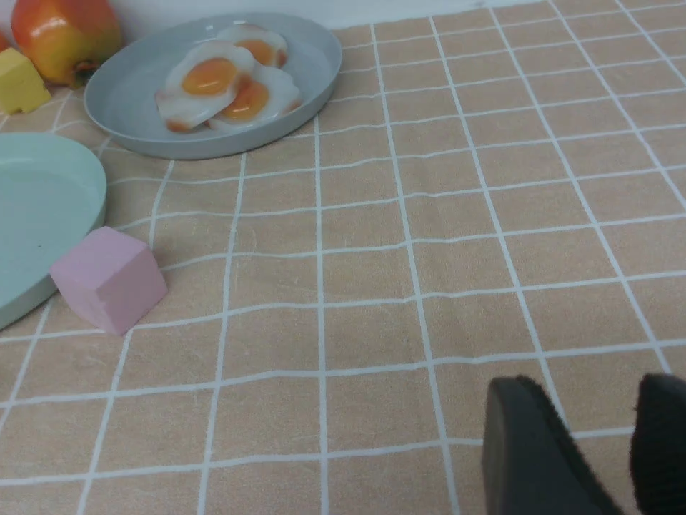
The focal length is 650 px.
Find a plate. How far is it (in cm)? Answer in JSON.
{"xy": [122, 86], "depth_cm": 49.3}
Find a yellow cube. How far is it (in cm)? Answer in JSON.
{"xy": [8, 76], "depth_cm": 47.6}
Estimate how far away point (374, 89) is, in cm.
45.6
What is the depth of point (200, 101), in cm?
44.2
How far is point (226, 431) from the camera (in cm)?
27.2
